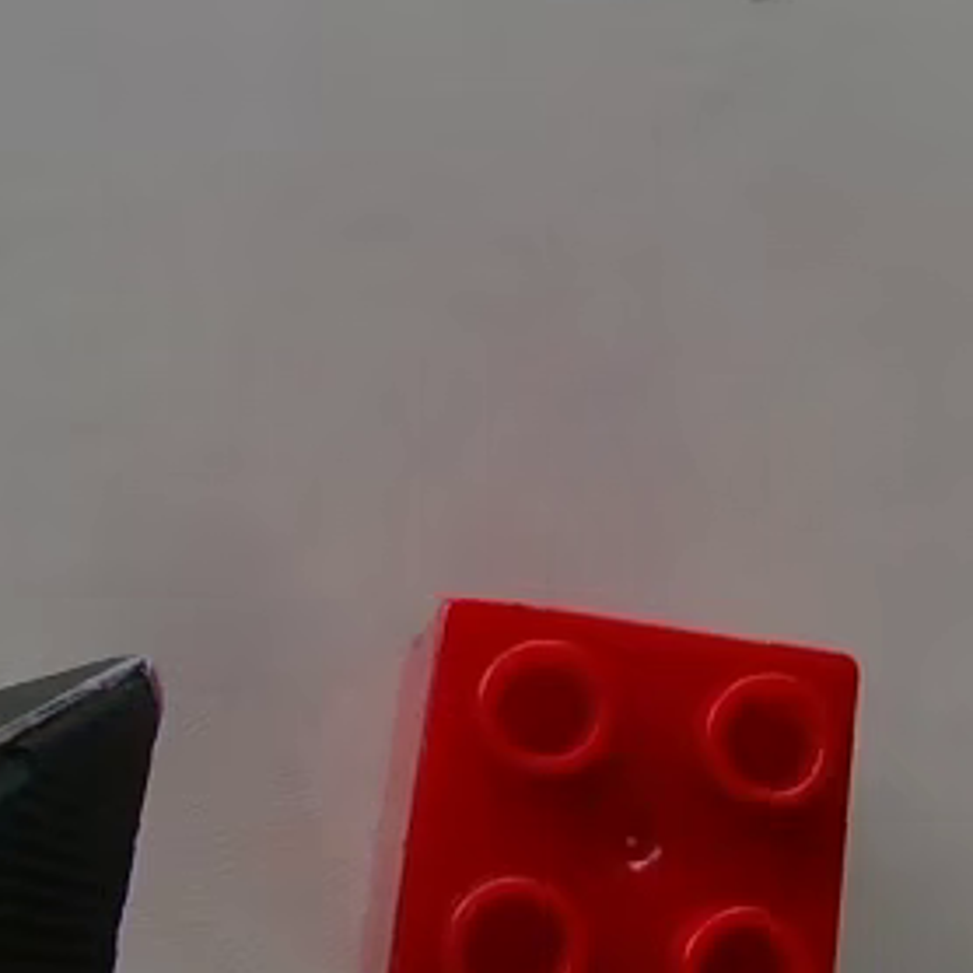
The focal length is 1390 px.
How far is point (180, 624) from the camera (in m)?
0.123
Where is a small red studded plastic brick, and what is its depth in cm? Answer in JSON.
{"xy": [631, 848], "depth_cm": 10.4}
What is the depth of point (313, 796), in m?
0.121
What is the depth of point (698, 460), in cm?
13.7
